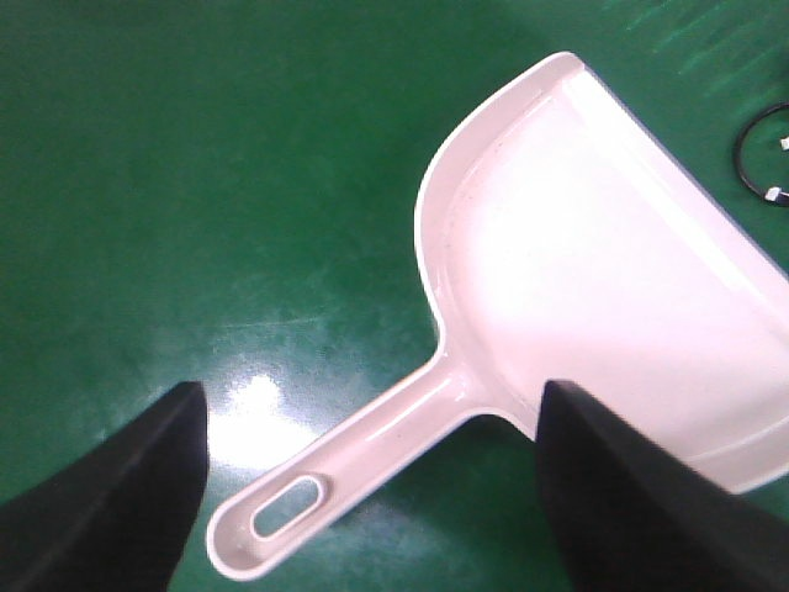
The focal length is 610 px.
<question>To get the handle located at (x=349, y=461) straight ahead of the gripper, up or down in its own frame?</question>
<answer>down</answer>
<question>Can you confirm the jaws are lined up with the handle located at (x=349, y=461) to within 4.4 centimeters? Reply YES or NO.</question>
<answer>NO</answer>
